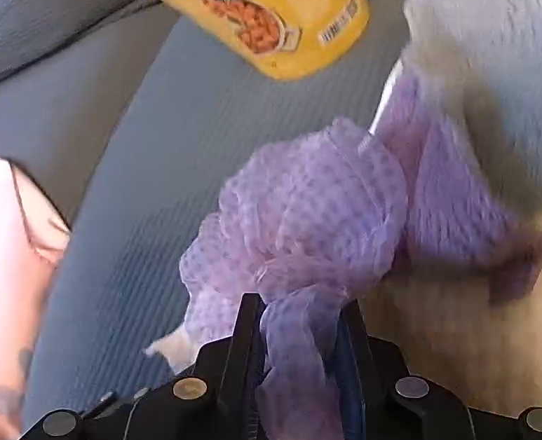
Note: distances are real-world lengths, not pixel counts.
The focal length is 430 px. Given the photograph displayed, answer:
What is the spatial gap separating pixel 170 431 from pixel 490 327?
0.082 meters

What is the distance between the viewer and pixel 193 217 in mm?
251

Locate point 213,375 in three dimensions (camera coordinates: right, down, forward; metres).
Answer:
(-0.012, 0.032, 0.086)

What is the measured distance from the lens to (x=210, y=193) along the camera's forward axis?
251mm

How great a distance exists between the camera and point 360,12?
0.757 ft

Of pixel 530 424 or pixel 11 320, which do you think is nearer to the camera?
pixel 530 424

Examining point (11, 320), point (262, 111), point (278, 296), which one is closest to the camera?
point (278, 296)

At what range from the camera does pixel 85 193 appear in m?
0.357

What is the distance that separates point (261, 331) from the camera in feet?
0.349

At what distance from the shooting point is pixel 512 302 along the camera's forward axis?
98 millimetres

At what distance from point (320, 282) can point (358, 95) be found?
0.459 feet

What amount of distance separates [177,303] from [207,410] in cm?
15.9

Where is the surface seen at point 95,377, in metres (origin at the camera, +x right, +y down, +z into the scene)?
(-0.111, 0.100, 0.245)

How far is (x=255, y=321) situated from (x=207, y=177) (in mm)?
167

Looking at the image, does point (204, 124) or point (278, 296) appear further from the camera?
point (204, 124)

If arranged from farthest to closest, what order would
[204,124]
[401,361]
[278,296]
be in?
[204,124] → [278,296] → [401,361]

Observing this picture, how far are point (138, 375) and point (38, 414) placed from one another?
125mm

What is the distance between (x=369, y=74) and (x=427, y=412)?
19.2 centimetres

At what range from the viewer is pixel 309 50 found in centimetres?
23.1

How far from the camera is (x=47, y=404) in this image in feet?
0.871

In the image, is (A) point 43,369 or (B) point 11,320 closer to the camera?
(A) point 43,369

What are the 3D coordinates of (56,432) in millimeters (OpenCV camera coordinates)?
(-38, 38, 64)

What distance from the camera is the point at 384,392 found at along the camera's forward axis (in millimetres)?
79
